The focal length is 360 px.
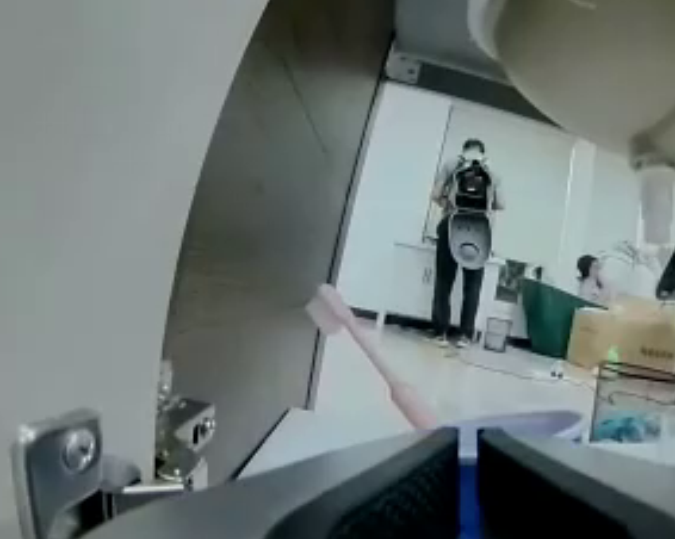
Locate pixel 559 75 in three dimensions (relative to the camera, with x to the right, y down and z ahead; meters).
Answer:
(0.234, -0.224, 0.319)

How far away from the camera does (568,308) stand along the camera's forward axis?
2619 mm

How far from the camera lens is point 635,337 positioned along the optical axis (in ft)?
6.553

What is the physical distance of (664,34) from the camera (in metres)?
0.202

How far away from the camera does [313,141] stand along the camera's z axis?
0.284 meters

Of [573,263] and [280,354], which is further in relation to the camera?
[573,263]

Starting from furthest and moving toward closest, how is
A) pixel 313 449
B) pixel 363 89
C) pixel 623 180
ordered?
pixel 623 180 > pixel 363 89 > pixel 313 449

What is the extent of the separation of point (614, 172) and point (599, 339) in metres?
2.398

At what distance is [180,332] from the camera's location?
0.517ft

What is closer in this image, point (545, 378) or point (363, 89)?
point (363, 89)

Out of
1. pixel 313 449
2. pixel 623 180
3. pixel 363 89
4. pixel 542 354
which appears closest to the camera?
pixel 313 449

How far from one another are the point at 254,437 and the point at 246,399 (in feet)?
0.155

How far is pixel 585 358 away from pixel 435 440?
9.943 feet

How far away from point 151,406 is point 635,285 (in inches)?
153.11

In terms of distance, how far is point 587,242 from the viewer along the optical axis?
3.346 metres

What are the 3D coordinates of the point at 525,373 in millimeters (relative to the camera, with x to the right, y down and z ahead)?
(1058, 627, 1858)

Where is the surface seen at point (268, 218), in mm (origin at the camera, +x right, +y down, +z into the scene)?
(-44, -32, 234)

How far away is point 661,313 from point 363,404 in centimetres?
251.1

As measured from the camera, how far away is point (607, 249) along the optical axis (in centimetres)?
329.5

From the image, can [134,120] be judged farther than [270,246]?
No

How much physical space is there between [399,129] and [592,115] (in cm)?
361.4

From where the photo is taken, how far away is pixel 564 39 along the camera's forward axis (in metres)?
0.280

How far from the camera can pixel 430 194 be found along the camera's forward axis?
11.938ft
